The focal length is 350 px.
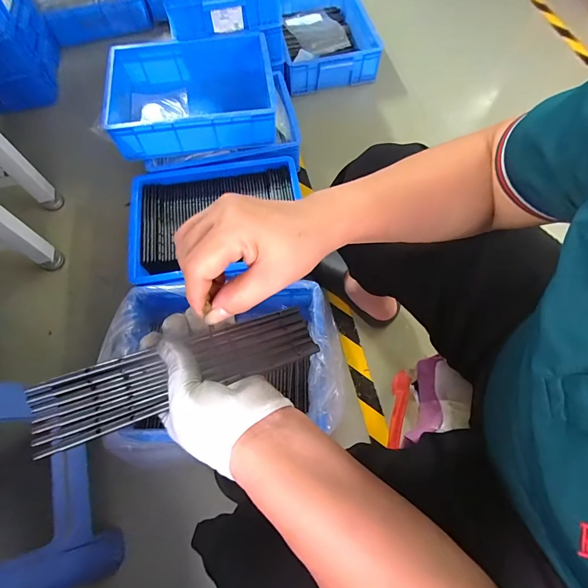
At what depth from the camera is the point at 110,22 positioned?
134.0cm

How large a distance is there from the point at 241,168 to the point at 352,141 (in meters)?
0.393

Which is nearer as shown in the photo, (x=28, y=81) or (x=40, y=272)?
(x=40, y=272)

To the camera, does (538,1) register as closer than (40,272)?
No

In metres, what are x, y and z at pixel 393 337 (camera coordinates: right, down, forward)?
(0.231, 0.101, 0.805)

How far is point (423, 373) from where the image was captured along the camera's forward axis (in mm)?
541

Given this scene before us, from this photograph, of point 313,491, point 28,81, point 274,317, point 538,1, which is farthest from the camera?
point 538,1

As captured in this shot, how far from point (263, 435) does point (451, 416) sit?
36.3cm

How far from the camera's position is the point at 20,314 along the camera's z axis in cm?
83.9

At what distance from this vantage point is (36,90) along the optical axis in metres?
1.149

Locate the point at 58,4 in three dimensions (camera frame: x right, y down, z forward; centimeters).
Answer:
(-85.8, -105.5, 126.2)

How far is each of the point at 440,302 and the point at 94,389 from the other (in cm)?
39.4

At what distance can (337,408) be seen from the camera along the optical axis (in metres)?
0.636

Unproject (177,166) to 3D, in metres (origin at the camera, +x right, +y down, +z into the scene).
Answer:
(-0.304, -0.333, 0.906)

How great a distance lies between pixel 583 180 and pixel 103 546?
81.6cm

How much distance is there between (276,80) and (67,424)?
1078 mm

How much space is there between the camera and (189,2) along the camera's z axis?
0.900 metres

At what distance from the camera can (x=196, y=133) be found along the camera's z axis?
85.5 cm

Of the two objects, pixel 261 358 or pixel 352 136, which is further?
pixel 352 136

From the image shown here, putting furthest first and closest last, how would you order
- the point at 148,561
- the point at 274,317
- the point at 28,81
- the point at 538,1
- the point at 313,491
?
the point at 538,1, the point at 28,81, the point at 148,561, the point at 274,317, the point at 313,491

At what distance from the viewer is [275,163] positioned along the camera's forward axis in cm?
90.0

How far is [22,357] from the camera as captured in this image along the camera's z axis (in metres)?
0.779

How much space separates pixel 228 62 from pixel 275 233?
99.9 cm
